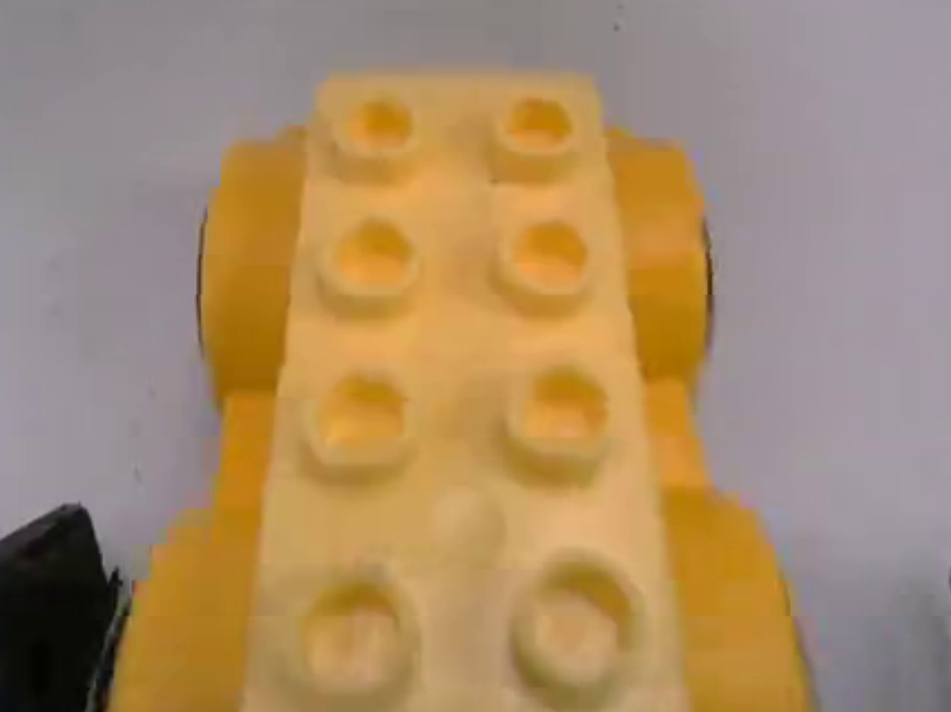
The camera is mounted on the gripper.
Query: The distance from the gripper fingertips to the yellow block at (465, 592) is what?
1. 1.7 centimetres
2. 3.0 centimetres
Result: 2. 3.0 centimetres
